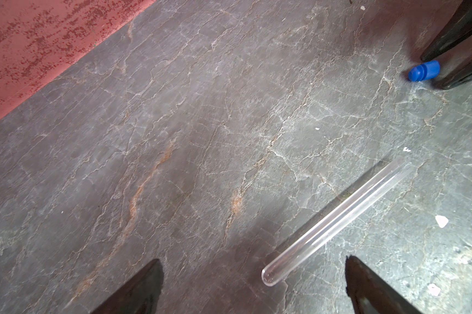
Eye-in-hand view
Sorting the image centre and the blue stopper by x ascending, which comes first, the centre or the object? the centre
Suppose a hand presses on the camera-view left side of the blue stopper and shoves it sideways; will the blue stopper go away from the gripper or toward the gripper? away from the gripper
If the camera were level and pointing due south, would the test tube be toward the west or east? west
